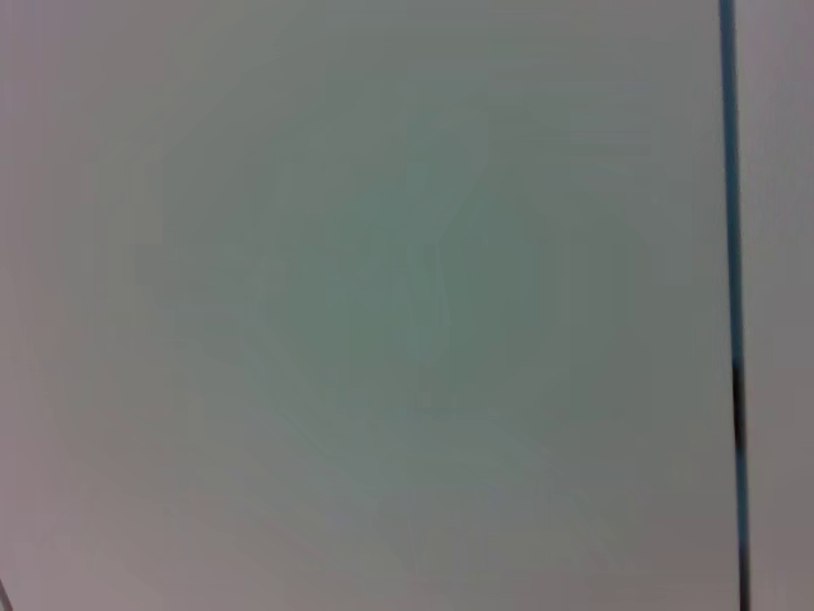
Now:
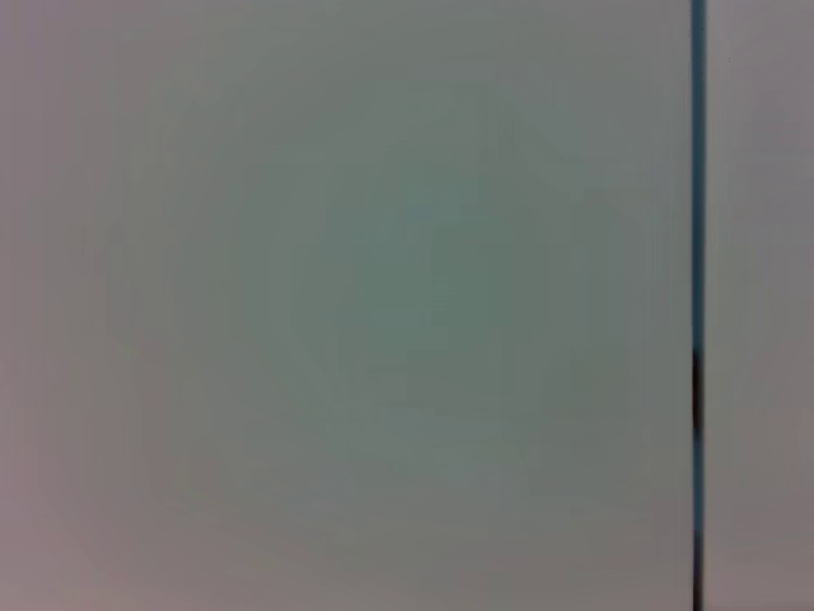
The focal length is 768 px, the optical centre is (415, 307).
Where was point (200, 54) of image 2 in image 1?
[139, 40]
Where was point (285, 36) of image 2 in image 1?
[227, 20]
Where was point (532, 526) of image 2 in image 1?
[489, 510]
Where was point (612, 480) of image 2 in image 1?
[567, 462]
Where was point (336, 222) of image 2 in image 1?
[285, 210]
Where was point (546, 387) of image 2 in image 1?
[500, 372]
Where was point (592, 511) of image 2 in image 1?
[548, 493]
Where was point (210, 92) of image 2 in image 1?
[151, 79]
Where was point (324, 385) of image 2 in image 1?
[278, 375]
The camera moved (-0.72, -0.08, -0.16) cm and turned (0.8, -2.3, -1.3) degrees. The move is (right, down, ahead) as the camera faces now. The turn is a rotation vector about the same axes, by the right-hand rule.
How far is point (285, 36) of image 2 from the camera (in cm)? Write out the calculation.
In image 1: (227, 20)
Lens distortion: small
With the camera's turn undone = (227, 20) rotated by (-0.8, 2.3, 1.3) degrees = (267, 31)
Disparity in x = 267 − 285 = -18 px
Pixels from centre = 267 − 415 = -148 px
Depth = (focal length × move right − pixels from centre × move ahead) / disparity = (768 × (-0.72) − (-148) × (-0.16)) / (-18) = (-552.96 − 23.68) / (-18) = -576.64 / (-18) = 32.0 cm
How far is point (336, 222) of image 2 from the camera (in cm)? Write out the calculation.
In image 1: (285, 210)
Lens distortion: small
With the camera's turn undone = (285, 210) rotated by (-0.8, 2.3, 1.3) degrees = (319, 219)
Disparity in x = 319 − 336 = -17 px
Pixels from centre = 319 − 415 = -96 px
Depth = (focal length × move right − pixels from centre × move ahead) / disparity = (768 × (-0.72) − (-96) × (-0.16)) / (-17) = (-552.96 − 15.36) / (-17) = -568.32 / (-17) = 33.4 cm
